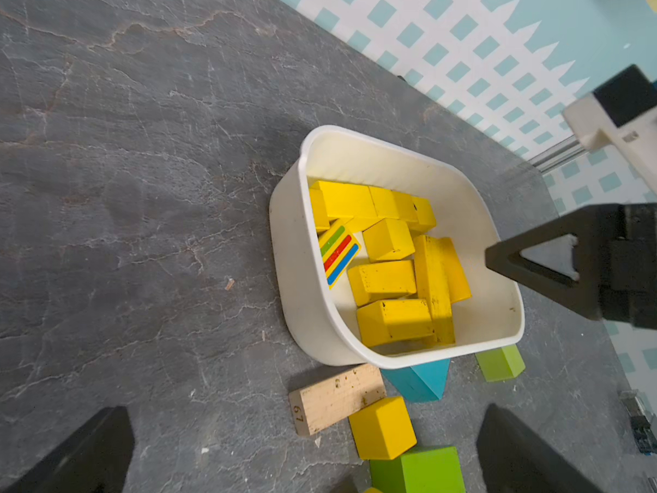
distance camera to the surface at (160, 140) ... 24.4 cm
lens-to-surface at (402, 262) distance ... 34.3 cm
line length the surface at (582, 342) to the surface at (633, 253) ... 45.1 cm
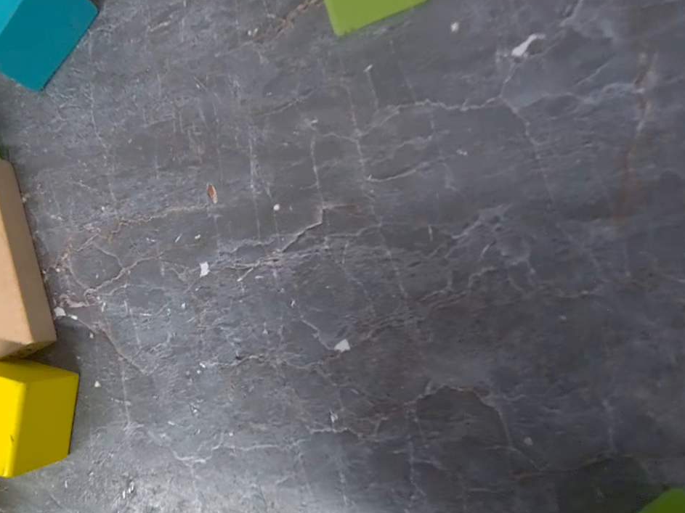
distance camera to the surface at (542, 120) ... 15.5 cm
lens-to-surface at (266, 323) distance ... 16.0 cm
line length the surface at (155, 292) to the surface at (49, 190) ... 6.4 cm
